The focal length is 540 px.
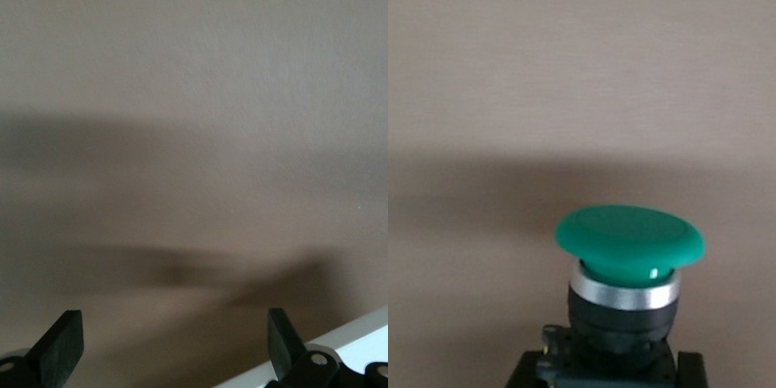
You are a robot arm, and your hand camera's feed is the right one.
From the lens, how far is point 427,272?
0.222m

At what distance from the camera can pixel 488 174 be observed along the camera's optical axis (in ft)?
0.713

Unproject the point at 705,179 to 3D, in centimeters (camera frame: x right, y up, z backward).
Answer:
(5.0, 0.6, -21.5)

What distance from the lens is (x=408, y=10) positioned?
21.1cm

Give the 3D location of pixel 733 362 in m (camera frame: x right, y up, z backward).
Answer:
(0.064, -0.071, -0.223)

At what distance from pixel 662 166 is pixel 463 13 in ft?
0.314

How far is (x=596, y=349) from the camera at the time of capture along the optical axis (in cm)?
14.0

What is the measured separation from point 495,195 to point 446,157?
24mm

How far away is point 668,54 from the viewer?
21.0 cm

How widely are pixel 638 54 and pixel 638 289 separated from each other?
0.110 metres

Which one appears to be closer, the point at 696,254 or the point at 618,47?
the point at 696,254

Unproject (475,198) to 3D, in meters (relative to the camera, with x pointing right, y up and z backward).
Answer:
(-0.041, -0.002, -0.218)

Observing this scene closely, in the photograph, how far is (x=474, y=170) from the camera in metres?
0.217

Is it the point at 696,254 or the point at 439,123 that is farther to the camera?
the point at 439,123

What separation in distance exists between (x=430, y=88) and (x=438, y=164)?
1.14 inches

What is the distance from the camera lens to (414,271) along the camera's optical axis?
0.222 m

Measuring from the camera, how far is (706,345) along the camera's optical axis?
0.223 metres

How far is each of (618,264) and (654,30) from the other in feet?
0.372

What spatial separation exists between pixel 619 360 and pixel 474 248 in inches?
3.94

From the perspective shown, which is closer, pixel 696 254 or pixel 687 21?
pixel 696 254

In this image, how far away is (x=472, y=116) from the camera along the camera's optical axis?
0.215 m
